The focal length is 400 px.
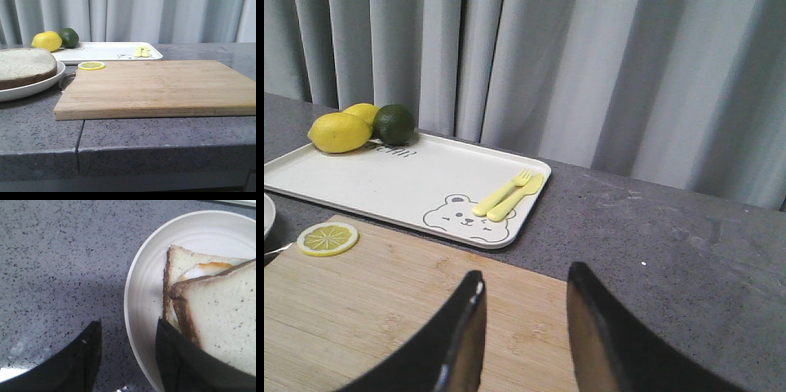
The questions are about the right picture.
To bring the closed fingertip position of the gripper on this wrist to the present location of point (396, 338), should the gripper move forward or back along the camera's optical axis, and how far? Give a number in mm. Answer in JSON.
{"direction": "forward", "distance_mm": 221}

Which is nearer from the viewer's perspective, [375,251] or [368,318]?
[368,318]

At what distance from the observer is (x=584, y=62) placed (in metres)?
0.69

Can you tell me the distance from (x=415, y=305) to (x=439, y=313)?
1.002ft

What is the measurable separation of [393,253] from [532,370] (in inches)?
7.69

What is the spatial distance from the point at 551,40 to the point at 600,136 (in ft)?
0.61

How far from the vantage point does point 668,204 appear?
2.099 feet

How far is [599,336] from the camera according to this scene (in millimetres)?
76

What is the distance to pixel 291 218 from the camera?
490 mm

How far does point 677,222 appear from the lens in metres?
0.59

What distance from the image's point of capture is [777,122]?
2.172 ft

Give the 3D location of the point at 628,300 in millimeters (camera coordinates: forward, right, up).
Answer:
(436, 115, -122)

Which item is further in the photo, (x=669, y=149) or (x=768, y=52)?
(x=669, y=149)

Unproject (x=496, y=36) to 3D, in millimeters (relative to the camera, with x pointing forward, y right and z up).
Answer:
(685, -43, 255)

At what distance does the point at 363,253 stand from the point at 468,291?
0.36m

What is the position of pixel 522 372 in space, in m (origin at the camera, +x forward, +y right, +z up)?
(0.322, 0.000, -0.147)

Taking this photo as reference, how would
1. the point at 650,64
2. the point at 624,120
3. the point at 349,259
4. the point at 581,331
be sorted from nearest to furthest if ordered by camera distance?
1. the point at 581,331
2. the point at 349,259
3. the point at 650,64
4. the point at 624,120

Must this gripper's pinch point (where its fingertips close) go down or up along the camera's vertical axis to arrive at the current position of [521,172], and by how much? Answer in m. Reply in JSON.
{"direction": "up", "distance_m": 0.055}

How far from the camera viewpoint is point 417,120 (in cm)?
82.7

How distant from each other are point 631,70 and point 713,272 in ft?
1.14

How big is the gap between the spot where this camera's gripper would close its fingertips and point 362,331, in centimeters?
27.7

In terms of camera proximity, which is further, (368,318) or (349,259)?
(349,259)

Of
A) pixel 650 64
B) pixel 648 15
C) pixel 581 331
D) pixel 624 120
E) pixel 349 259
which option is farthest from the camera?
pixel 624 120

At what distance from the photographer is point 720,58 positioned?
2.040 ft

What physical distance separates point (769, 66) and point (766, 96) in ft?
0.16

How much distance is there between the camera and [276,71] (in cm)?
83.7

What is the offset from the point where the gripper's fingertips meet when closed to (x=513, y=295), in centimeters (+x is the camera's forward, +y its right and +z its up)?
(28.0, -1.2, -7.6)
